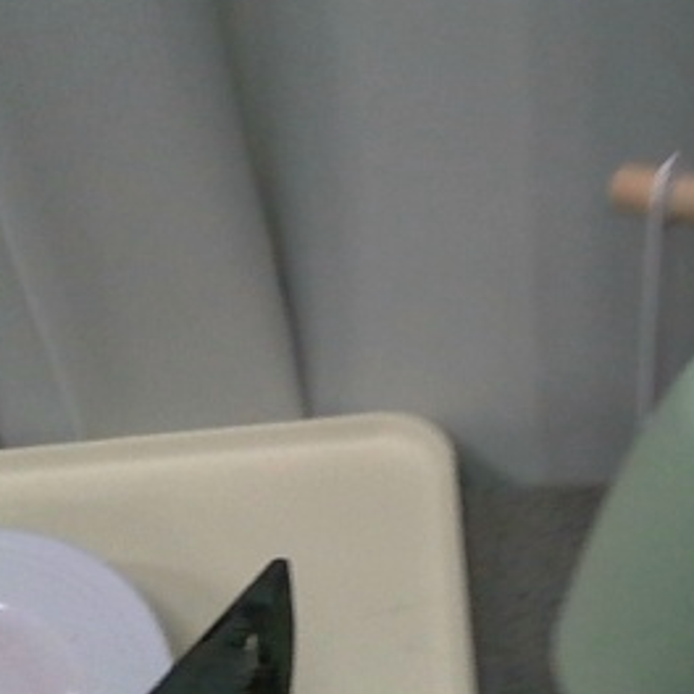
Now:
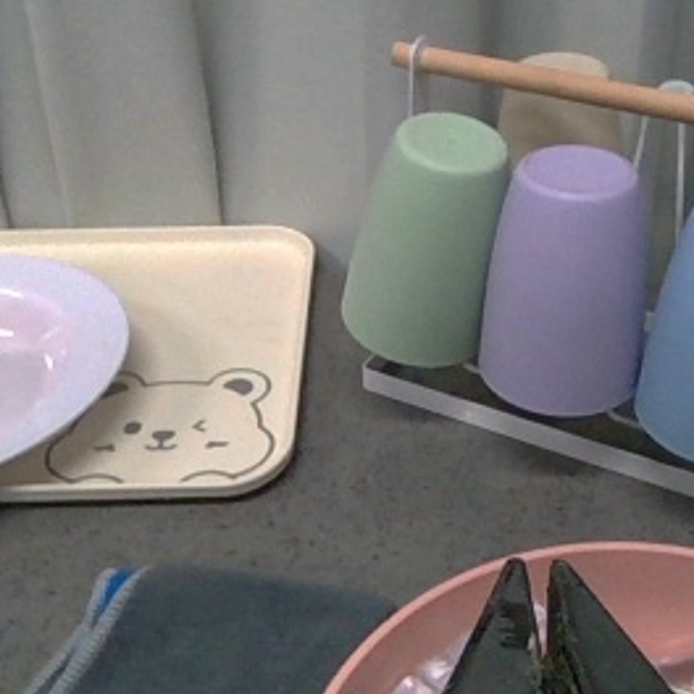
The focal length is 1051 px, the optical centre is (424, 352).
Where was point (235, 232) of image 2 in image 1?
[326, 428]
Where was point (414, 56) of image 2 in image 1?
[660, 194]
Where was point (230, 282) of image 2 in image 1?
[328, 524]
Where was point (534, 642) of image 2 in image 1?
on the gripper
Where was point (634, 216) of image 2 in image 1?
out of view
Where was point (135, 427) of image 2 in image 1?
out of view
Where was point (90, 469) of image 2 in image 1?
out of view
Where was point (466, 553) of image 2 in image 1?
out of view
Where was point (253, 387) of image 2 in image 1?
out of view
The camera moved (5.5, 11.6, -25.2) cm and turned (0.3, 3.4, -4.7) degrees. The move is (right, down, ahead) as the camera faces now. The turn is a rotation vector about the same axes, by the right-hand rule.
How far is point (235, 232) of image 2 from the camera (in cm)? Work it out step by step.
Match in image 1: (326, 428)
Lens distortion: small
Without the rotation = (326, 428) rotated by (-0.3, -3.4, 4.7) degrees = (256, 423)
Parallax in y = 423 - 232 = 191 px
Pixels from centre = 423 - 352 = 71 px
Depth = (focal length * move down - pixels from centre * move ahead) / parallax = (1051 * 11.6 - 71 * (-25.2)) / 191 = (12191.6 - (-1789.2)) / 191 = 13980.8 / 191 = 73.2 cm
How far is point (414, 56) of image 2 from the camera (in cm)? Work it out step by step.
Match in image 1: (660, 194)
Lens distortion: small
Without the rotation = (660, 194) rotated by (-0.3, -3.4, 4.7) degrees = (607, 219)
Parallax in x = 607 - 414 = 193 px
Pixels from centre = 607 - 424 = 183 px
Depth = (focal length * move right - pixels from centre * move ahead) / parallax = (1051 * 5.5 - 183 * (-25.2)) / 193 = (5780.5 - (-4611.6)) / 193 = 10392.1 / 193 = 53.8 cm
